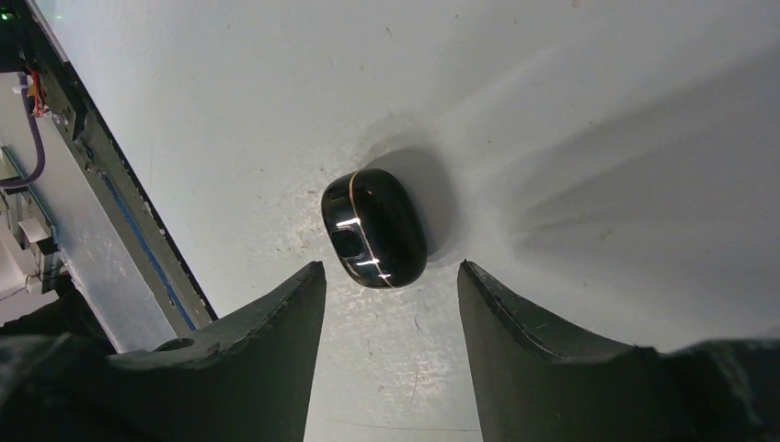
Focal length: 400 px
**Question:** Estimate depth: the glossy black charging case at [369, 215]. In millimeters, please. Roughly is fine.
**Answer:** 158 millimetres

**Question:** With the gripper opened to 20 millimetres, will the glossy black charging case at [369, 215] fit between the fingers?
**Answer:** Nope

